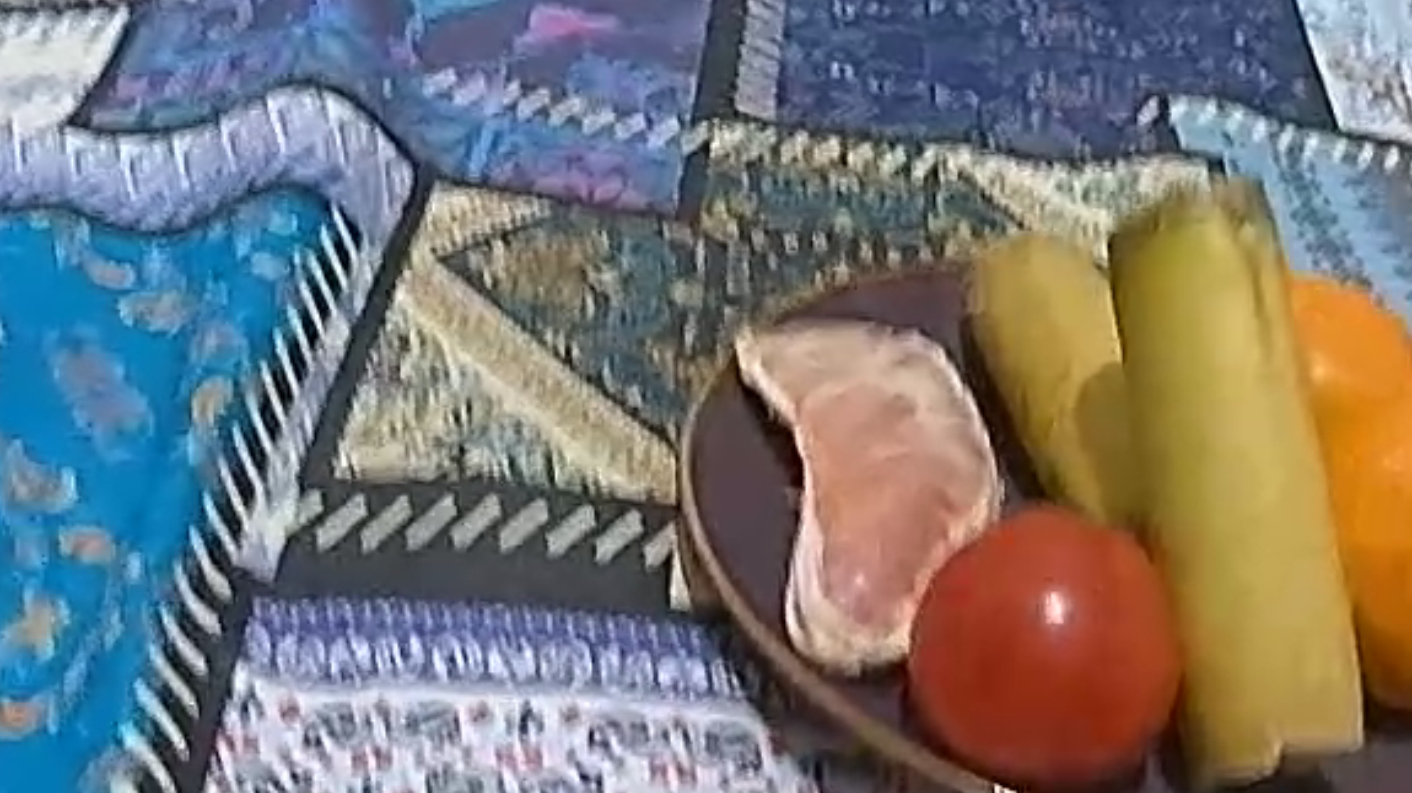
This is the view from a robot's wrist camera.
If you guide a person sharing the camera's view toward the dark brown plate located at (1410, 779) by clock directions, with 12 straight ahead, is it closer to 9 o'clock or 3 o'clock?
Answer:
3 o'clock
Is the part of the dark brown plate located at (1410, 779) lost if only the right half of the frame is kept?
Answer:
no
